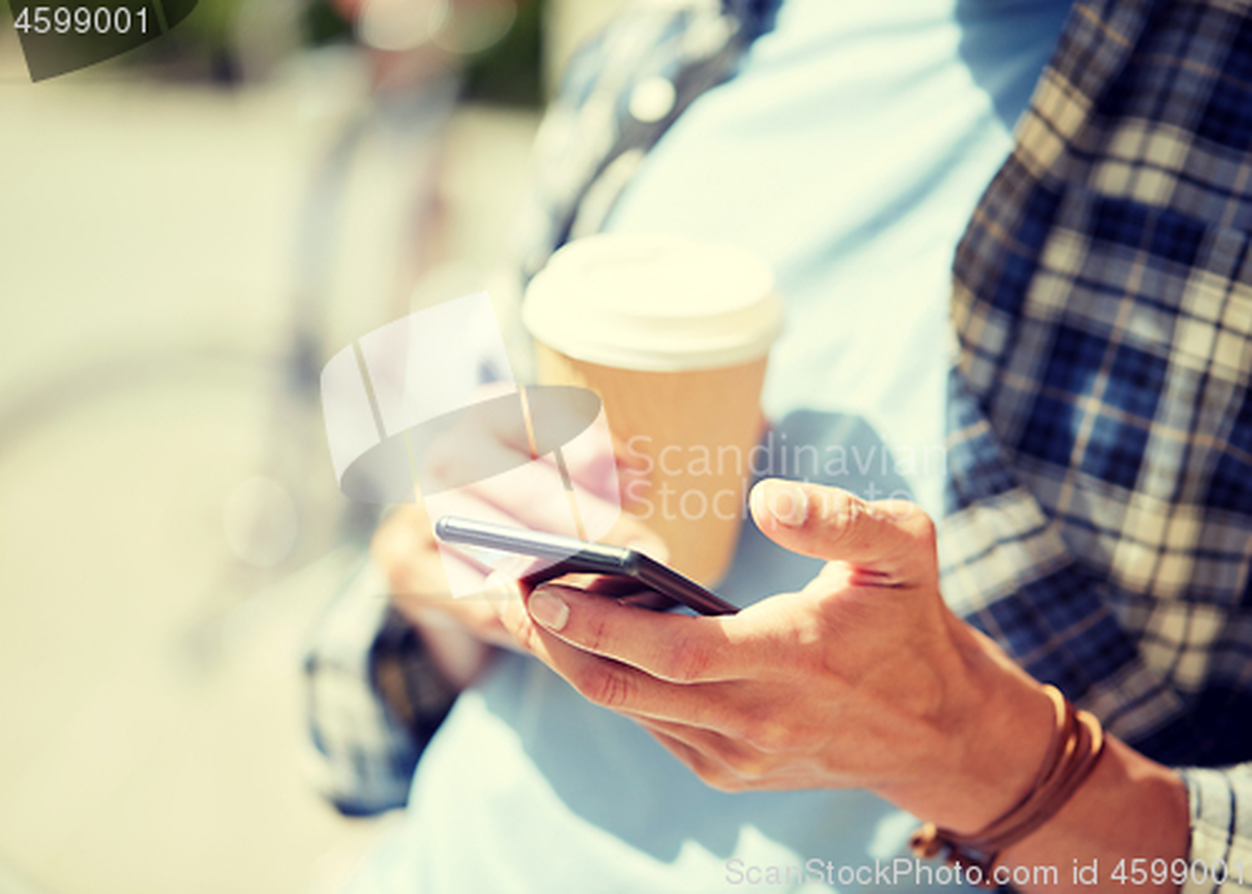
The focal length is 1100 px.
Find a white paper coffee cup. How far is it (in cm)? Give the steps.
Pixel: (667, 371)
Edge pixels: (619, 236), (729, 559)
Span in pixels = √((729 − 619)² + (559 − 236)²) = 341 px
Physical span ≈ 12.0 cm
Distance = focal length × physical span / span in pixels = 1100 × 12.0 / 341 = 38.7 cm
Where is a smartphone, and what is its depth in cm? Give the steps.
Pixel: (582, 559)
Edge pixels: (439, 522), (737, 609)
Span in pixels = √((737 − 439)² + (609 − 522)²) = 310 px
Physical span ≈ 8.9 cm
Distance = focal length × physical span / span in pixels = 1100 × 8.9 / 310 = 31.6 cm
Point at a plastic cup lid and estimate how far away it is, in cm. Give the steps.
Pixel: (654, 304)
Edge pixels: (527, 299), (782, 309)
Span in pixels = √((782 − 527)² + (309 − 299)²) = 255 px
Physical span ≈ 8.9 cm
Distance = focal length × physical span / span in pixels = 1100 × 8.9 / 255 = 38.4 cm
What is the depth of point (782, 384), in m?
0.462
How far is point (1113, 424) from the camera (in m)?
0.422
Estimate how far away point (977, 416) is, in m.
0.428
